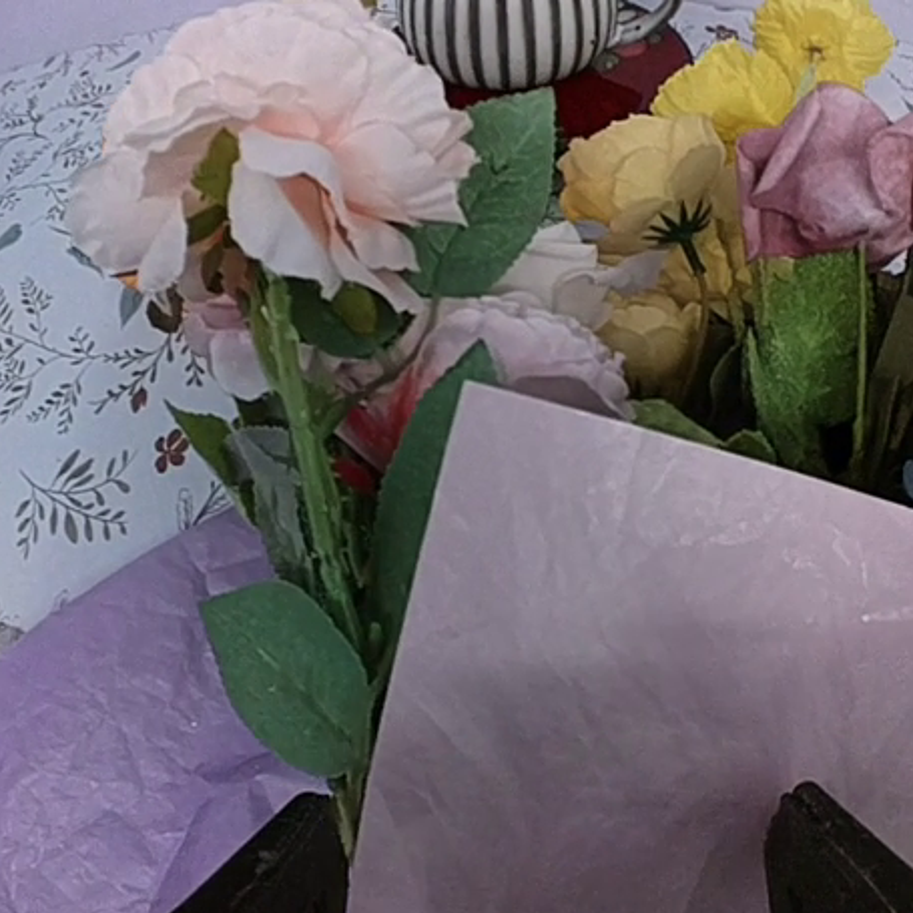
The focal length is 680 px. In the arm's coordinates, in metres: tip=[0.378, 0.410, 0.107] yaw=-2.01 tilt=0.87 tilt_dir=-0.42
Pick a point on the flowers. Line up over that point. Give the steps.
Flowers: at (303, 141)
Spot straight below the gripper: (555, 827)
Offset right in the image ≈ -0.037 m
Offset up in the image ≈ 0.098 m
Image right, in the arm's axes = (cos(yaw), sin(yaw)) = (cos(-2.01), sin(-2.01)) = (-0.425, -0.905)
Image up, in the arm's axes = (-sin(yaw), cos(yaw)) = (0.905, -0.425)
Move = offset right · image right + offset up · image up = -0.037 · (-0.425, -0.905) + 0.098 · (0.905, -0.425) = (0.104, -0.008) m
Goal = tip + move = (0.378, 0.410) + (0.104, -0.008) = (0.482, 0.402) m
Length of the move = √(0.104² + (-0.008)²) = 0.104 m
Lined up before the move (within 0.02 m)? 0.104 ≥ 0.02, so no
